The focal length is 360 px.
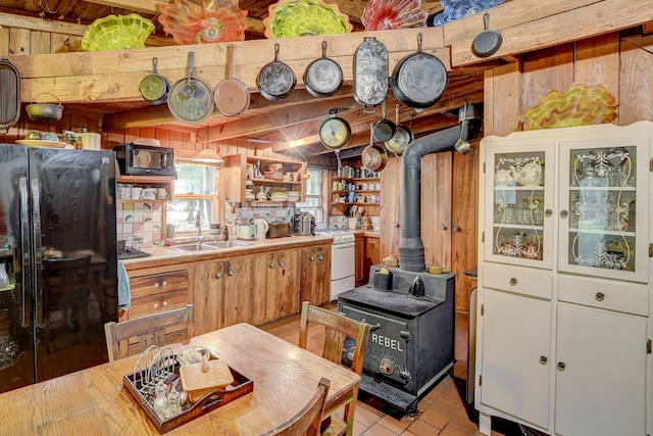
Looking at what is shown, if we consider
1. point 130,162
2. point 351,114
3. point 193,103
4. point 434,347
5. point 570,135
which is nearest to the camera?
point 570,135

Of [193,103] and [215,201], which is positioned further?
[215,201]

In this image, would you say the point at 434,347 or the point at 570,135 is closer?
the point at 570,135

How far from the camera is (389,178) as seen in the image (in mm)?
5391

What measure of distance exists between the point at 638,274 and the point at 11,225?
3.49 m

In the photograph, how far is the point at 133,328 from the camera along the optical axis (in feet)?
5.53

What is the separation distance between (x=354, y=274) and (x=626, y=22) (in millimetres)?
4136

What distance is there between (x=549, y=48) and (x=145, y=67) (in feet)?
8.08

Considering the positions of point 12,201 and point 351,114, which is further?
point 351,114

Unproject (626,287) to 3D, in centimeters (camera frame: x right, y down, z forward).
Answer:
(145, 33, 172)

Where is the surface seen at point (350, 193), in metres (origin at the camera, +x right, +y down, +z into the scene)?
(0.42, -0.43, 6.26)

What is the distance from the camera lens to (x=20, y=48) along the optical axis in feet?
9.08

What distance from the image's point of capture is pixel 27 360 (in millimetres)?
2289

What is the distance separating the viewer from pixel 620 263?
5.77 ft

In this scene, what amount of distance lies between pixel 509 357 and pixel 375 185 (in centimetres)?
434

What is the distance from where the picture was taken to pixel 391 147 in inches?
129

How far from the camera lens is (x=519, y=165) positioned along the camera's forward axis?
2.06m

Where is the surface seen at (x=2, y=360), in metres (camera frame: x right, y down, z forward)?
(-2.02, 0.89, 2.22)

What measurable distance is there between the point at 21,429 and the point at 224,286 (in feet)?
8.40

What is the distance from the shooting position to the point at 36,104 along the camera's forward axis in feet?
7.65

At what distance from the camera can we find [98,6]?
2674 mm

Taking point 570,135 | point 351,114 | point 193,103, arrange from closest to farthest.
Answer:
point 570,135, point 193,103, point 351,114

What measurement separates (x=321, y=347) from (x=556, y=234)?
2.29 meters
